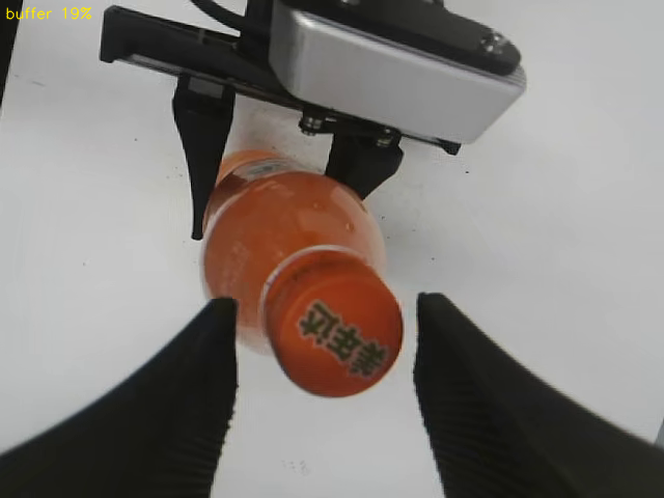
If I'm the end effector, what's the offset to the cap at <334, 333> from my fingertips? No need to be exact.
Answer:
Right: 0 cm, up: 1 cm, back: 1 cm
